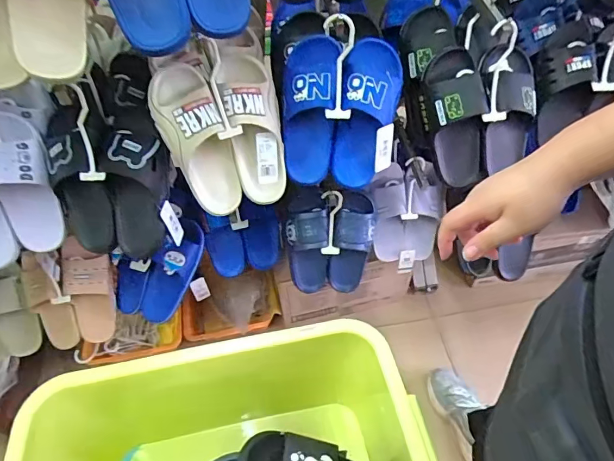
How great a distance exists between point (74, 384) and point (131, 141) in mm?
391

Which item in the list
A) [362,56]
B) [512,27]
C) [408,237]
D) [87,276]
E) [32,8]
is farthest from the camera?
[408,237]

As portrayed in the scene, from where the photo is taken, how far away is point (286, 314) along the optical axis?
1.373 metres

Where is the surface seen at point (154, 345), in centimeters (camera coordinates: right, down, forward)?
(-47.1, 35.5, 132.8)

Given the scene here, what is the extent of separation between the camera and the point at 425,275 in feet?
4.858

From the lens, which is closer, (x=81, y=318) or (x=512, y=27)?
(x=512, y=27)

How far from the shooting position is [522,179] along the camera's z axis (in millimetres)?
415

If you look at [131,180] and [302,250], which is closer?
[131,180]

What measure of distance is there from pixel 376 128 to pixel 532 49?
1.288 ft

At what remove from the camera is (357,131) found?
76.5 centimetres

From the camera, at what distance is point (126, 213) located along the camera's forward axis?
29.39 inches

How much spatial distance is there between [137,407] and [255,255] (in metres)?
0.482

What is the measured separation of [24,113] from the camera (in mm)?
780

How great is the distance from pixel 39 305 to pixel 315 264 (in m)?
0.656

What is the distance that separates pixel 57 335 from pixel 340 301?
0.794 m

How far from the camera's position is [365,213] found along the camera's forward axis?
1003 mm

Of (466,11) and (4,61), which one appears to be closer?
(4,61)

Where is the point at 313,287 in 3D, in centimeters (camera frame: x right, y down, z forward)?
(1.7, 14.5, 108.4)

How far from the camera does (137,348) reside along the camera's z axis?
1.316 m

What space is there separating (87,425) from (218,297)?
2.176 ft

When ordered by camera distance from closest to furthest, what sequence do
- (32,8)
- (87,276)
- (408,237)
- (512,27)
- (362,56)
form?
(32,8) → (512,27) → (362,56) → (87,276) → (408,237)

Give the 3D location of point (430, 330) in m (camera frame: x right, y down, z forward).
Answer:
(0.406, 0.331, 1.418)

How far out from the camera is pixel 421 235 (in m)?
1.115
